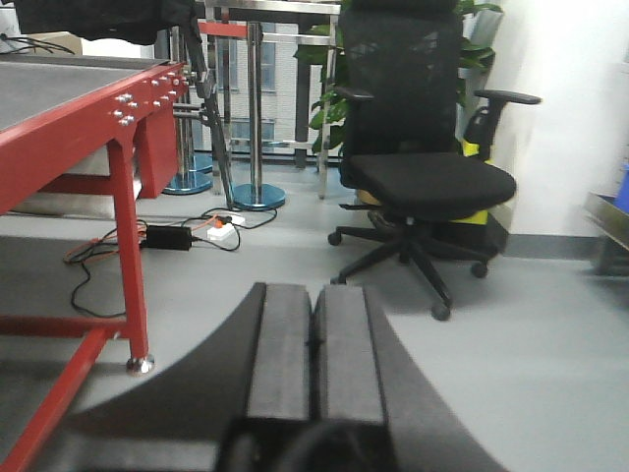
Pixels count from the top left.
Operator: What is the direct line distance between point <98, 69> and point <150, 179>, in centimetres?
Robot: Approximately 31.6 cm.
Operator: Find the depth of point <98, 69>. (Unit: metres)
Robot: Point <98, 69> sits about 1.293 m away.
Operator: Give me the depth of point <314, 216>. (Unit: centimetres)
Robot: About 235.0 cm.
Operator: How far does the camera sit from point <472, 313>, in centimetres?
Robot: The camera is 165.4 cm from point <472, 313>.
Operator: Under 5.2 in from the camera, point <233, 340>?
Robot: yes
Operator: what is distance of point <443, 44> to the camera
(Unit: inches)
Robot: The depth is 71.7 in.
